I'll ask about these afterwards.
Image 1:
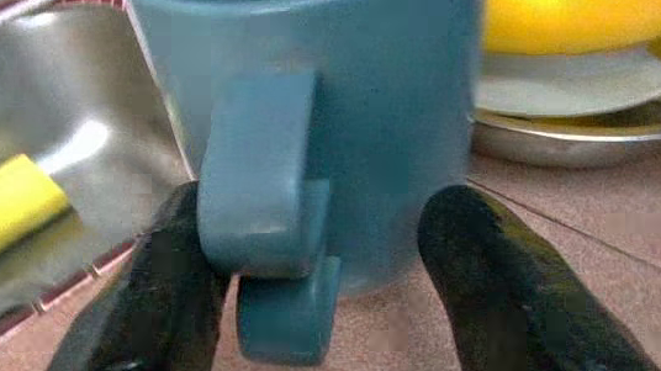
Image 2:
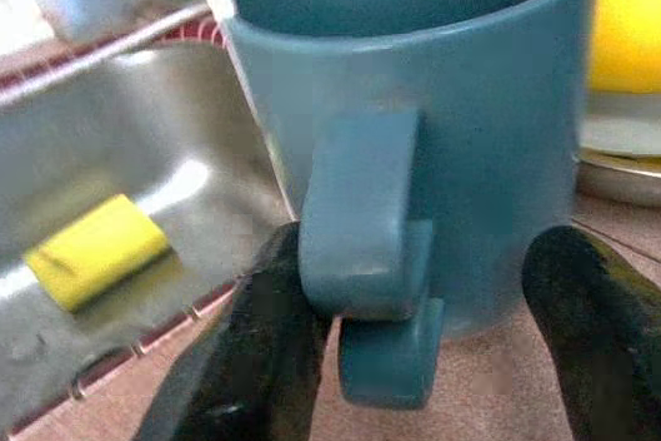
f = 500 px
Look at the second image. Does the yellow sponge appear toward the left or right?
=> Left.
